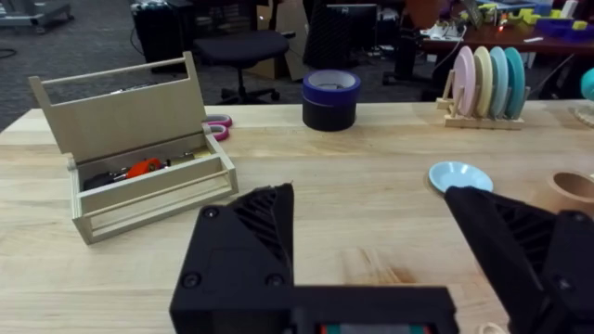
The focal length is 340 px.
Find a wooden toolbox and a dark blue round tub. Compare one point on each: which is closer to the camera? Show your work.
Wooden toolbox: at (139, 159), depth: about 46.9 cm
Dark blue round tub: at (330, 98), depth: about 54.1 cm
Compare the depths: 46.9 < 54.1
Closer: wooden toolbox
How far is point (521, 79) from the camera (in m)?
0.521
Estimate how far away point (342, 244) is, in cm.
38.0
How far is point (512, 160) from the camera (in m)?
0.506
